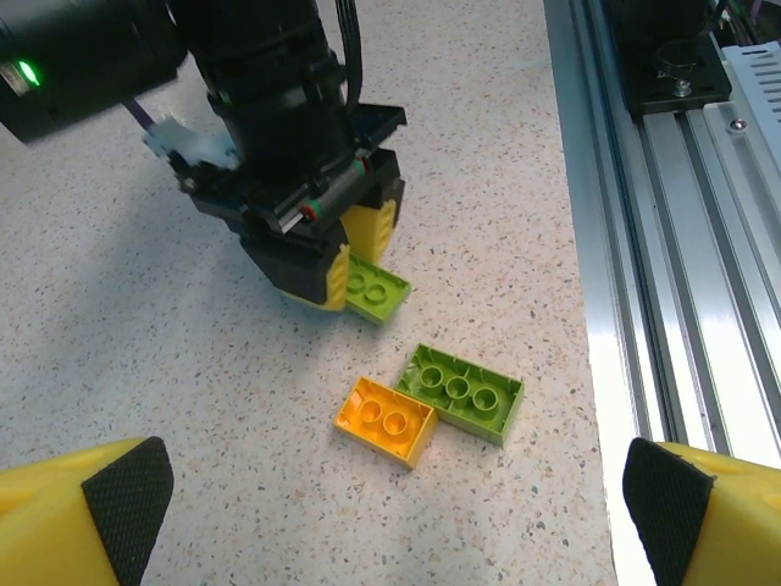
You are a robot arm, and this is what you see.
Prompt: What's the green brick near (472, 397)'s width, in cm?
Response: 3 cm

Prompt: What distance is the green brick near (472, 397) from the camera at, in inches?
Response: 10 in

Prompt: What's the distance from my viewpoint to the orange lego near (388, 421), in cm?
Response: 26 cm

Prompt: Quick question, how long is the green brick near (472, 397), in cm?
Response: 6 cm

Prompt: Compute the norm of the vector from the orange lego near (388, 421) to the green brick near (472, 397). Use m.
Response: 0.05 m

